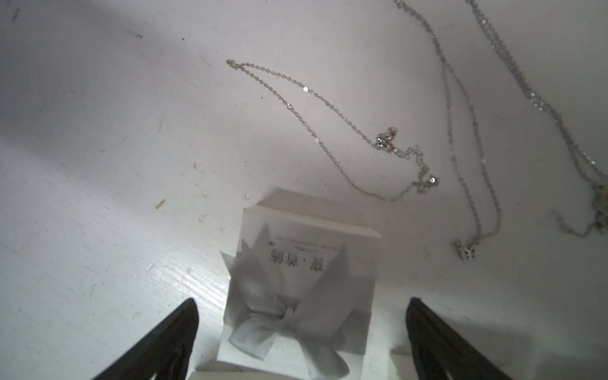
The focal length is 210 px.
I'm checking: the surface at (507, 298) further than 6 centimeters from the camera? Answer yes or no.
Yes
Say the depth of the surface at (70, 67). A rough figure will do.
14 centimeters
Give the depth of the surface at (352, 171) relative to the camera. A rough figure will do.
13 centimeters
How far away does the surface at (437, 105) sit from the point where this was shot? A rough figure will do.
13 centimeters
